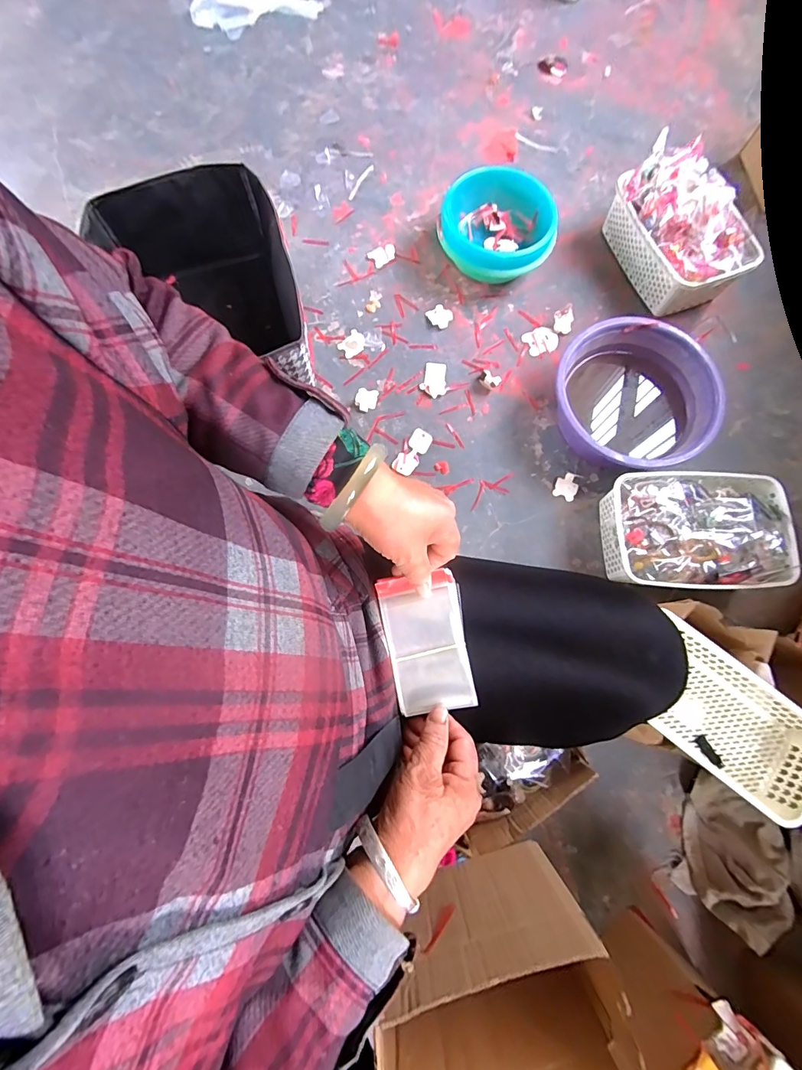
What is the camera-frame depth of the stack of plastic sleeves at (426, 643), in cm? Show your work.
Edge pixels: (402, 577), (426, 714)
Actual span across the view ~ 11.7 cm
Apparent span = sqrt((426 - 402)**2 + (714 - 577)**2) = 139 px
Focal length ~ 430 px
Depth = focal length * actual span / apparent span = 430 * 11.7 / 139 = 36.2 cm
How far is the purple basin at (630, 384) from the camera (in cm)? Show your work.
Edge pixels: (555, 393), (725, 393)
Actual span across the view ~ 32.2 cm
Apparent span = 725 - 555 = 170 px
Depth = focal length * actual span / apparent span = 430 * 32.2 / 170 = 81.4 cm
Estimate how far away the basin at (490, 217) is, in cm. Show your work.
Edge pixels: (436, 224), (558, 224)
Actual span across the view ~ 25.6 cm
Apparent span = 558 - 436 = 122 px
Depth = focal length * actual span / apparent span = 430 * 25.6 / 122 = 90.2 cm
